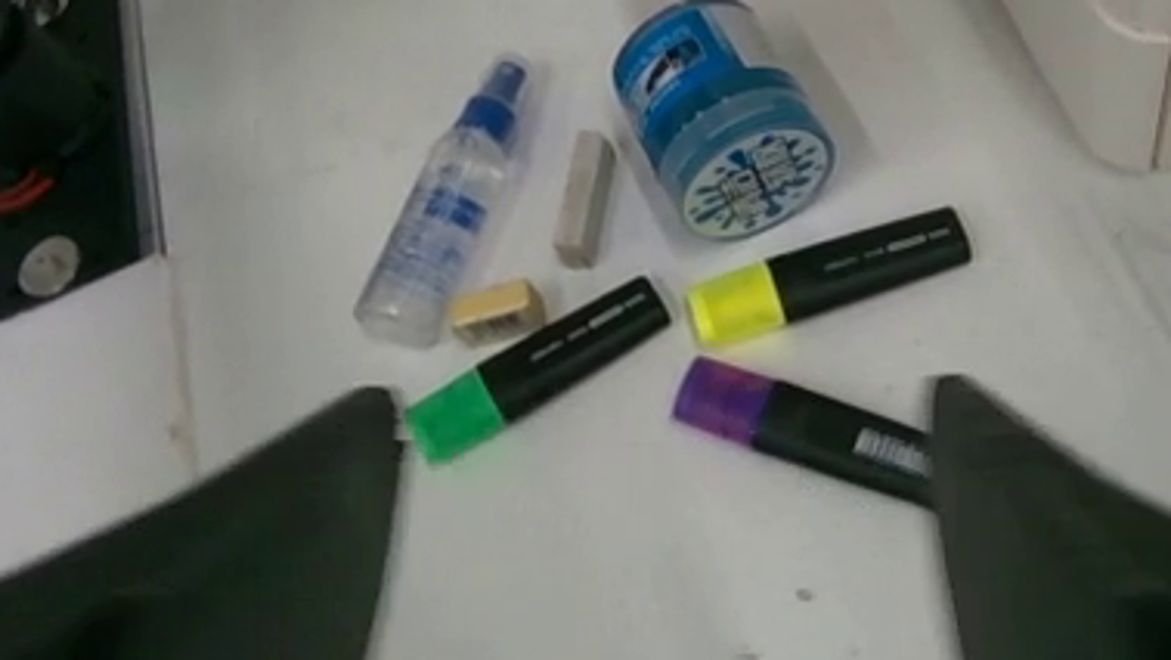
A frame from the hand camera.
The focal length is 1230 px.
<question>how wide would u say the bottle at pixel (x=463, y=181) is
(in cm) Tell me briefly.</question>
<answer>Just about 3.1 centimeters.</answer>
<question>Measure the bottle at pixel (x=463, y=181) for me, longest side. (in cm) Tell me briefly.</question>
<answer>It measures roughly 13.1 centimeters.</answer>
